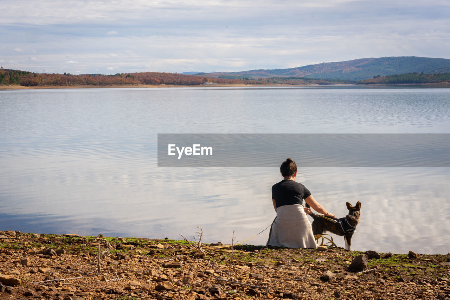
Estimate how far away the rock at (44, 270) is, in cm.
425.0
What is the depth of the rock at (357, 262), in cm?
463.3
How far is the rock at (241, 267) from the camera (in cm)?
468.4
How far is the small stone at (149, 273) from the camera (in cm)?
427.7
